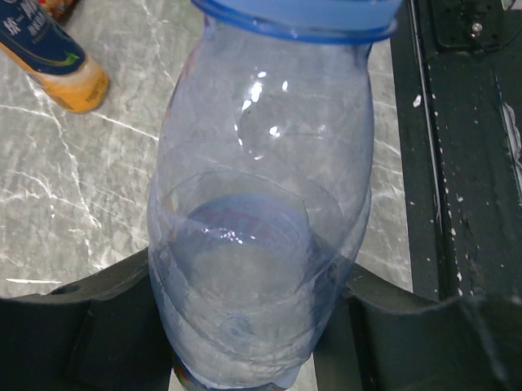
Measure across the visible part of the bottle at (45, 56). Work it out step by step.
Real size ~ 5.5 cm
Edge pixels: (28, 74), (67, 34)
Size in the image = sqrt((67 - 28)**2 + (74 - 34)**2) = 56 px
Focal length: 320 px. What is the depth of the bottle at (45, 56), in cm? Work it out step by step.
Depth = focal length * real size / size in the image = 320 * 5.5 / 56 = 31.4 cm
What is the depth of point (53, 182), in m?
0.356
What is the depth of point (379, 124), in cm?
32.4
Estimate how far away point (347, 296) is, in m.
0.076
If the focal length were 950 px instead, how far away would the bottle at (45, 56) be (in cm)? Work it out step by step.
Depth = focal length * real size / size in the image = 950 * 5.5 / 56 = 93.3 cm
